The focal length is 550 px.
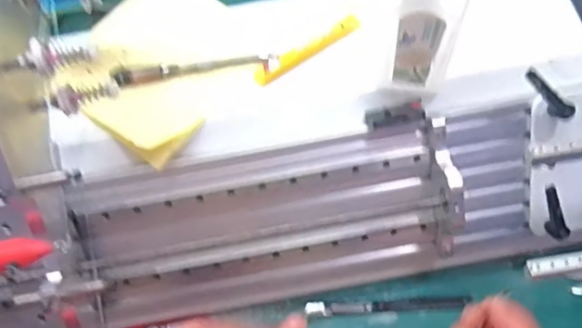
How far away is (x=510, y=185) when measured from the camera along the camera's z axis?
0.468 m

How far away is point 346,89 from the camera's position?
0.463 metres

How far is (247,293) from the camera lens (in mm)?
487

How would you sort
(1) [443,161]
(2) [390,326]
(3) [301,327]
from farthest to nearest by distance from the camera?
(2) [390,326] > (1) [443,161] > (3) [301,327]

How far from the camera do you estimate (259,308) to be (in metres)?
0.506

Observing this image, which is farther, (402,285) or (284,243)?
(402,285)

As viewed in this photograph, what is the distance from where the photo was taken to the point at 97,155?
452 mm

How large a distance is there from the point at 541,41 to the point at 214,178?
292 millimetres

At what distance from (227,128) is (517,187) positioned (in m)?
0.249

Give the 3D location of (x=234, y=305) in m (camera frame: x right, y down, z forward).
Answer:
(-0.052, 0.131, 0.496)

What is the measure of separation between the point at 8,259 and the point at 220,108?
194 millimetres

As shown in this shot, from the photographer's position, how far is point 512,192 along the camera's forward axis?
1.541 ft

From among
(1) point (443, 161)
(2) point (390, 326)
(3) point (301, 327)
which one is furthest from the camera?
(2) point (390, 326)

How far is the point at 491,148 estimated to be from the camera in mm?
456

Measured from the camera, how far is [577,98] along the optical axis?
44.0 cm

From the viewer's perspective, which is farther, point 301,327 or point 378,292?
point 378,292

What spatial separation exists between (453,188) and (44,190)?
0.288 meters

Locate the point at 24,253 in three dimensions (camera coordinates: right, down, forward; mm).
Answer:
(-166, 57, 342)

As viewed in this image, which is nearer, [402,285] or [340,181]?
[340,181]

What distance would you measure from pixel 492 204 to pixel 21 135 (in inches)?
14.78

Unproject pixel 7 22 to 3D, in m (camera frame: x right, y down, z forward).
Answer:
(-0.203, -0.099, 0.409)

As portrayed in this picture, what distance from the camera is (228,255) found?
444 mm

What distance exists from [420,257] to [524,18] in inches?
8.65
